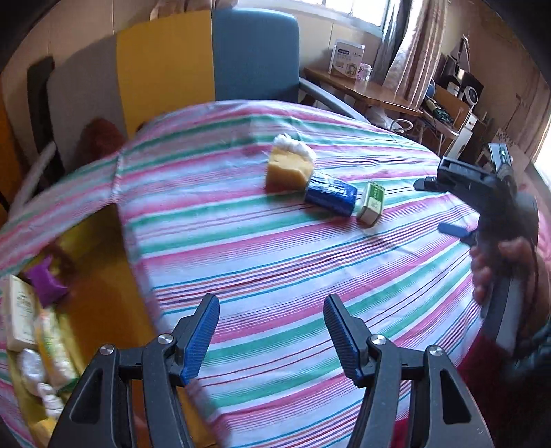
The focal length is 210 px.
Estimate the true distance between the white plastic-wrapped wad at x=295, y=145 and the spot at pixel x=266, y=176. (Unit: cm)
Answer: 8.2 cm.
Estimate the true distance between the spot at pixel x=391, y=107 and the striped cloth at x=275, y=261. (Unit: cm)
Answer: 101.0 cm.
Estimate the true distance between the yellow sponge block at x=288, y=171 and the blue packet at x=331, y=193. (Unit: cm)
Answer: 7.0 cm.
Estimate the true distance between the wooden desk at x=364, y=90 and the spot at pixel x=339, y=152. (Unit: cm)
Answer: 75.9 cm.
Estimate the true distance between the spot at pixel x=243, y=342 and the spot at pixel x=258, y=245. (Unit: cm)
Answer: 11.6 cm.
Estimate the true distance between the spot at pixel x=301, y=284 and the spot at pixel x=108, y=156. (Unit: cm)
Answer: 44.3 cm.
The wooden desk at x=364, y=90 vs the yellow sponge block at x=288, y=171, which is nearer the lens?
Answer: The yellow sponge block.
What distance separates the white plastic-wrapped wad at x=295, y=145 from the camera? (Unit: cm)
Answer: 32.8 cm.
